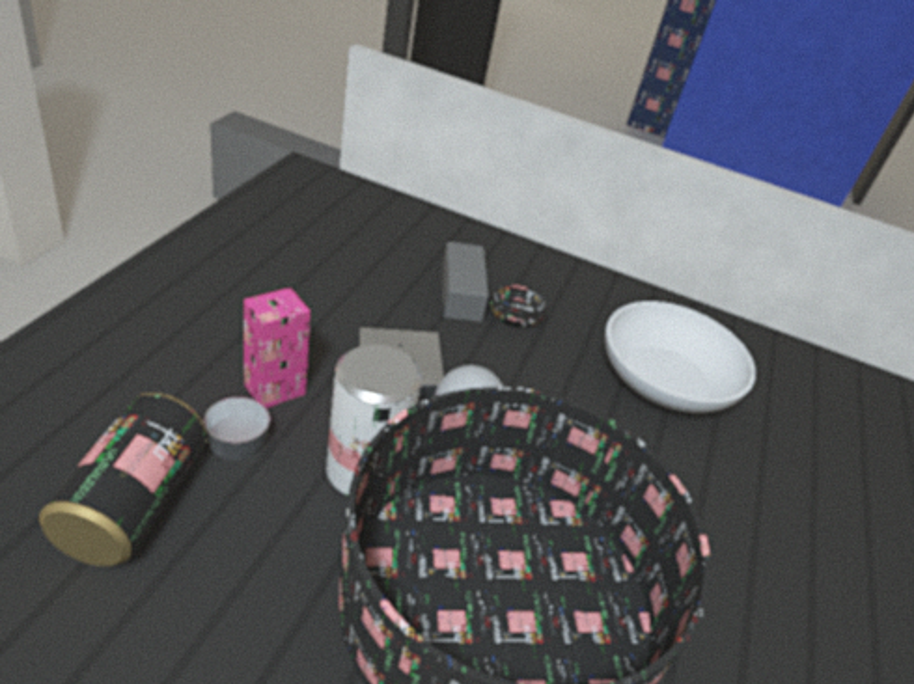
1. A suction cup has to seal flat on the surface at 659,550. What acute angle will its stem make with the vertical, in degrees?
89 deg
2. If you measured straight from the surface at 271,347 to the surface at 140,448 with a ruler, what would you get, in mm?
140 millimetres
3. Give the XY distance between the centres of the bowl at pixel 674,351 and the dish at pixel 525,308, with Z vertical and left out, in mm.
185 millimetres
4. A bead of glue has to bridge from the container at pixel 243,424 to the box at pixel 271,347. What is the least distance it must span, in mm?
15 millimetres
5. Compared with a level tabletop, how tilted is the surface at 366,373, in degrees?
0 deg
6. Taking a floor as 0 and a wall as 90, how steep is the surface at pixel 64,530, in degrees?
90 deg
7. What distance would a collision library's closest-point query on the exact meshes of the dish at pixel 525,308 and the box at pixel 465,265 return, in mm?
8 millimetres
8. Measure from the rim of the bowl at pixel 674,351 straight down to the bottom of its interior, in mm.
40 millimetres
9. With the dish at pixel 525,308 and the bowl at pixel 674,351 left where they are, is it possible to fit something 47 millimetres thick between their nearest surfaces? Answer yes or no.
yes
